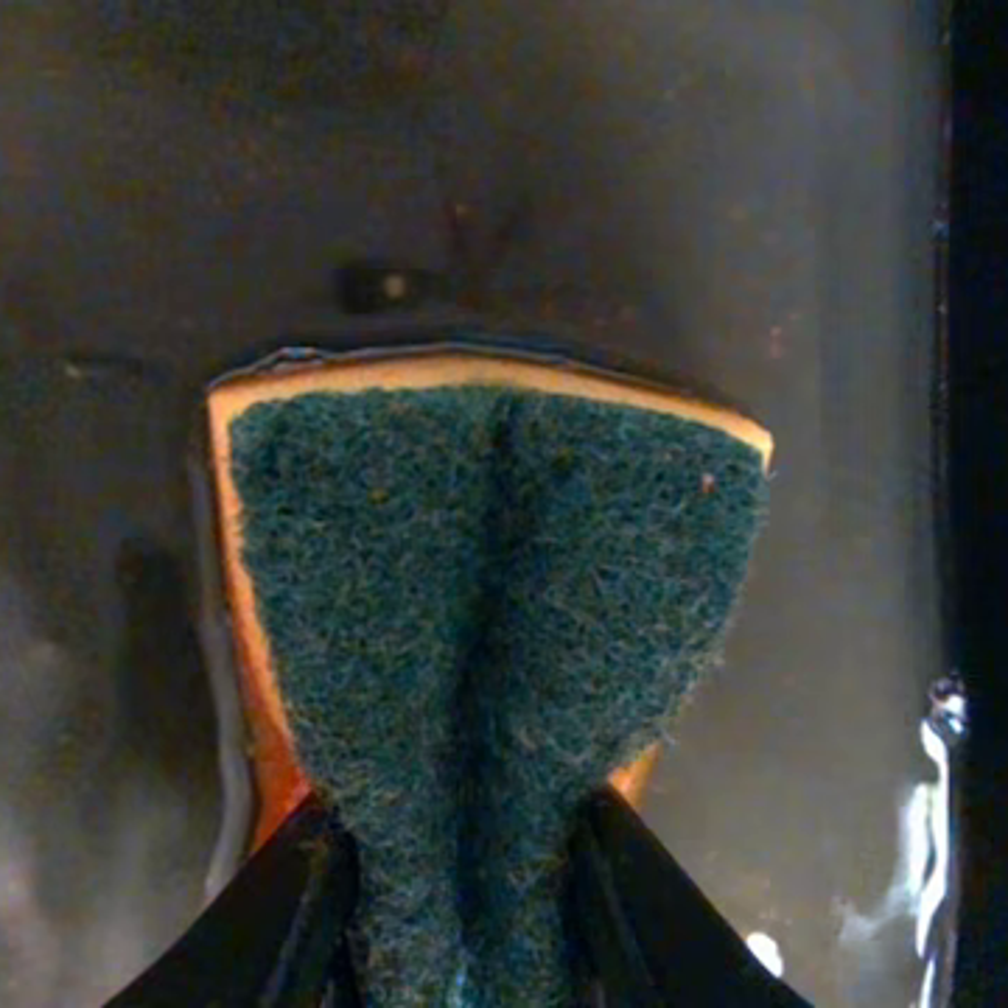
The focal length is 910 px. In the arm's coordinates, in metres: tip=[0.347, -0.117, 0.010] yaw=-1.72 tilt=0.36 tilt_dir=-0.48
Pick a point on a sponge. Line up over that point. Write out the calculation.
Sponge: pixel (499, 617)
Going straight down, the gripper lands at: (456, 827)
Error right in the picture ≈ 0.004 m
Error up in the picture ≈ 0.024 m
Picture right, in the arm's axes = (cos(yaw), sin(yaw)) = (cos(-1.72), sin(-1.72)) = (-0.149, -0.989)
Picture up, in the arm's axes = (-sin(yaw), cos(yaw)) = (0.989, -0.149)
Move = error right · picture right + error up · picture up = 0.004 · (-0.149, -0.989) + 0.024 · (0.989, -0.149) = (0.023, -0.008) m
Target = tip + move = (0.347, -0.117) + (0.023, -0.008) = (0.370, -0.125) m
Length of the move = √(0.023² + (-0.008)²) = 0.024 m
Already lined up (within 0.02 m)? 0.024 ≥ 0.02, so no
